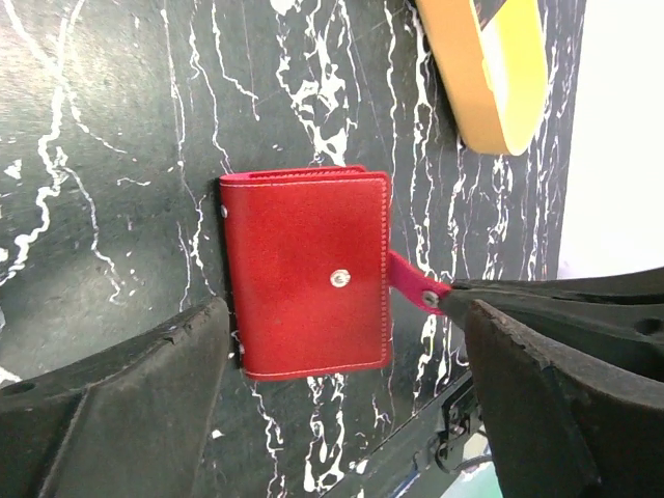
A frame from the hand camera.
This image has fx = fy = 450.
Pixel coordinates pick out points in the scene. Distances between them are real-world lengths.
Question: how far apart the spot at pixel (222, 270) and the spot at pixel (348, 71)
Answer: 139 millimetres.

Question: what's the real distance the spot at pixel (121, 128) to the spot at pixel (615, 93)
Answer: 654 millimetres.

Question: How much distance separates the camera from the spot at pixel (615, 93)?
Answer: 598 millimetres.

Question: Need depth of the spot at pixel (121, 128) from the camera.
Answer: 179 millimetres.

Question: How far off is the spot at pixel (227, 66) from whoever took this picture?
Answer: 208 millimetres.

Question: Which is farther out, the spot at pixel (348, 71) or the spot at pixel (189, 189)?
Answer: The spot at pixel (348, 71).

